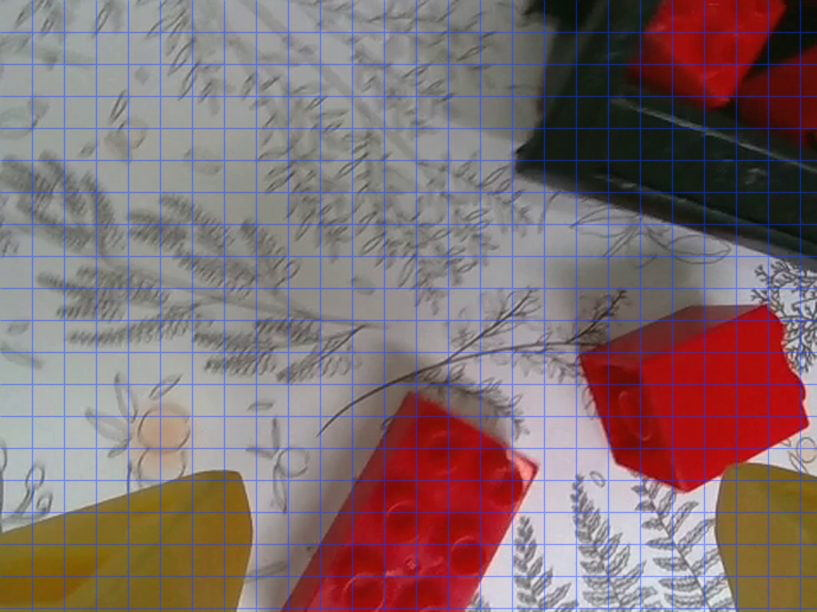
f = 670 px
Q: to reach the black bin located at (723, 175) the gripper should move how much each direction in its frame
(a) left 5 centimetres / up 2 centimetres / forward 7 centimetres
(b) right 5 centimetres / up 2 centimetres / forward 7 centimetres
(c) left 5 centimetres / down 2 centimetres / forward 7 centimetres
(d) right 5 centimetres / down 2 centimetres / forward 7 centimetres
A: (b) right 5 centimetres / up 2 centimetres / forward 7 centimetres
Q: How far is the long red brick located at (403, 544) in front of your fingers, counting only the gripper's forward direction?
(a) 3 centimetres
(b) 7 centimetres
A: (a) 3 centimetres
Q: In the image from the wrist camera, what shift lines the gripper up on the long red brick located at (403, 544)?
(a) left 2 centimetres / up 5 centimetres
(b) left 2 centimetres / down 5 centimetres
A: (b) left 2 centimetres / down 5 centimetres
